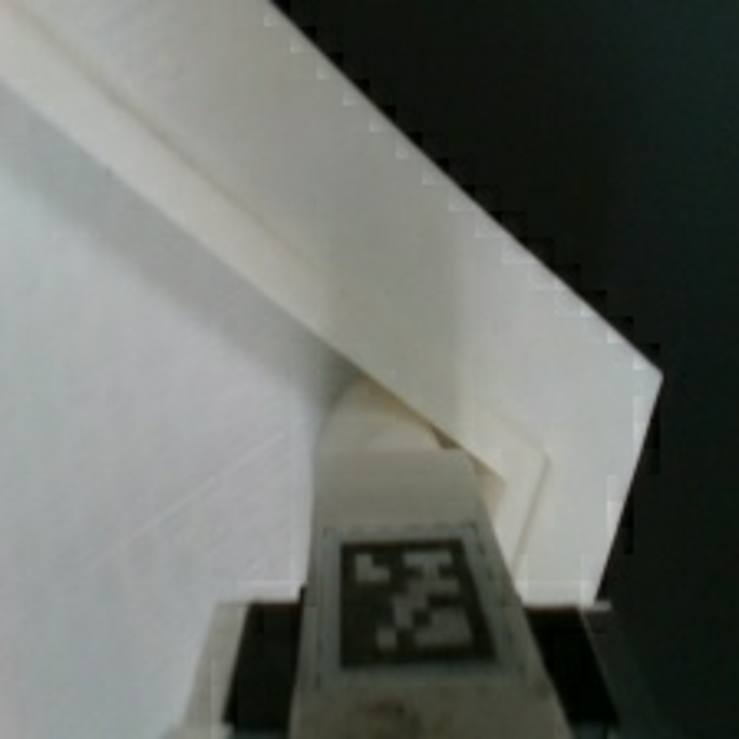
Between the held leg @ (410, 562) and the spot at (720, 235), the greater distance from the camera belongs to the spot at (720, 235).
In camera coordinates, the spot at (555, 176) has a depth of 0.137 m.
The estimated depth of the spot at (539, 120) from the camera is 0.134 m.
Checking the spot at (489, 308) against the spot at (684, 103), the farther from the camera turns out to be the spot at (684, 103).
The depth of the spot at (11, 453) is 0.124 m.
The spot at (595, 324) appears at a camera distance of 0.114 m.
